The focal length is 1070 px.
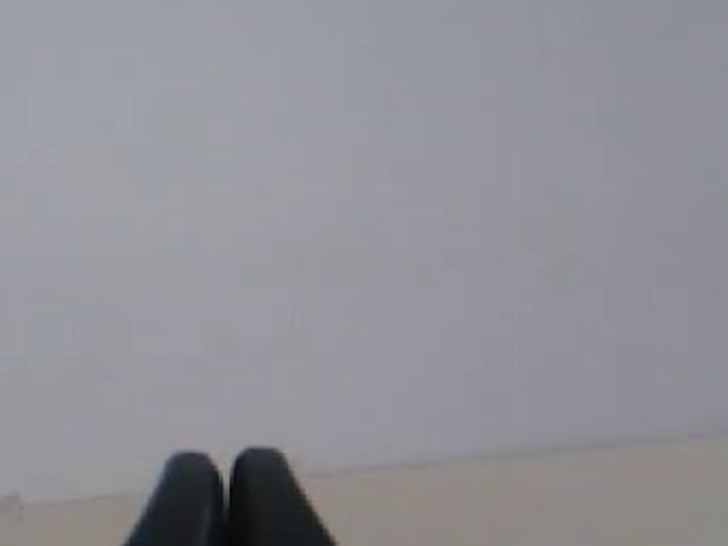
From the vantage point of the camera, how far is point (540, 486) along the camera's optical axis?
2.252 ft

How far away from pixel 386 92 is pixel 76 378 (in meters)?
0.271

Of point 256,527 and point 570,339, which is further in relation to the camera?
point 570,339

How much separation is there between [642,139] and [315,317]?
22.3 cm

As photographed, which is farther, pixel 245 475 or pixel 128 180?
pixel 128 180

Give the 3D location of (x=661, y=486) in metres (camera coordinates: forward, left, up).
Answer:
(0.678, -0.177, -0.128)

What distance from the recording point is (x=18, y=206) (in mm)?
640

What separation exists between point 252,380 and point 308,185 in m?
0.136

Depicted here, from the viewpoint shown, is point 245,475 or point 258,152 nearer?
point 245,475

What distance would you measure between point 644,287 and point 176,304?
29.1cm

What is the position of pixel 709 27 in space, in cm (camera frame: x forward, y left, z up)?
(63.8, -19.5, 14.1)

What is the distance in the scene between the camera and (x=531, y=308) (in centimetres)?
69.0

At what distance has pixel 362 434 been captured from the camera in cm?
71.1

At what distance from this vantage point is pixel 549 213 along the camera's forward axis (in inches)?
26.35

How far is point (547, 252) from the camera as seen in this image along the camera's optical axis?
67.8cm

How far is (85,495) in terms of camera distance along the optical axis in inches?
27.90

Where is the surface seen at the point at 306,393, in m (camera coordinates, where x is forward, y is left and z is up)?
(0.698, 0.037, -0.078)

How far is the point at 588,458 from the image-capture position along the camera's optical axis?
2.358 ft

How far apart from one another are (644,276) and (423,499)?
0.194 metres

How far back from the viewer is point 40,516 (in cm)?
69.6

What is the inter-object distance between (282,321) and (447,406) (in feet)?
0.399
